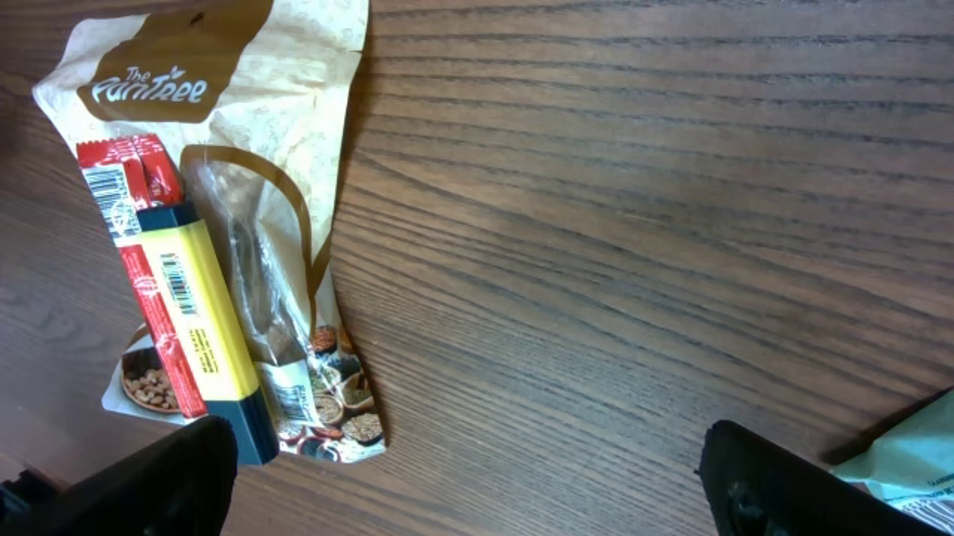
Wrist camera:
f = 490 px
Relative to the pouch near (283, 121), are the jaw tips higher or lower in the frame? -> lower
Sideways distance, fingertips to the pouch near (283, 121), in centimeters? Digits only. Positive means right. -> -6.9
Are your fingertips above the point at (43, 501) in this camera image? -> yes
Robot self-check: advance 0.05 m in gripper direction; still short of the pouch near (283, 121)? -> yes
